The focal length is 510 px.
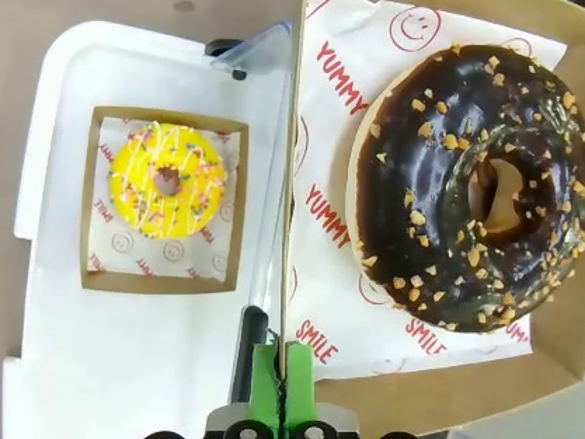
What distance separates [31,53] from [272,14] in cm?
22.2

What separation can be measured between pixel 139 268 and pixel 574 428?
2665 millimetres

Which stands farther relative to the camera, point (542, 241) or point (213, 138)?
point (213, 138)

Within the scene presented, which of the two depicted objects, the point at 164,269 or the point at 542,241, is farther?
the point at 164,269

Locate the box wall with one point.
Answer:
(286,212)

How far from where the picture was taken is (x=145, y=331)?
0.418m

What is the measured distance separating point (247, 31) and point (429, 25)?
309 mm

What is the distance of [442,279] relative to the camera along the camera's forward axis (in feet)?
0.484

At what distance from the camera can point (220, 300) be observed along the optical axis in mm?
446

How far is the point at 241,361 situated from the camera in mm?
253

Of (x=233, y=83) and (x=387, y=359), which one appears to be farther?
(x=233, y=83)

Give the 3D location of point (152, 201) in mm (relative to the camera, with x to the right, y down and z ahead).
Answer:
(-110, -15, 388)

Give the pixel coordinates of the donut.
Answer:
(474, 206)

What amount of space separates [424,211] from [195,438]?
391 millimetres

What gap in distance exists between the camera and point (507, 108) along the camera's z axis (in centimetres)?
14.1

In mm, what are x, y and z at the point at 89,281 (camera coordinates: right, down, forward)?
(-161, 48, 378)

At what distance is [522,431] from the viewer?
2.018 m

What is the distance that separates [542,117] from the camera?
0.143 m

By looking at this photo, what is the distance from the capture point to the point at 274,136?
0.452m
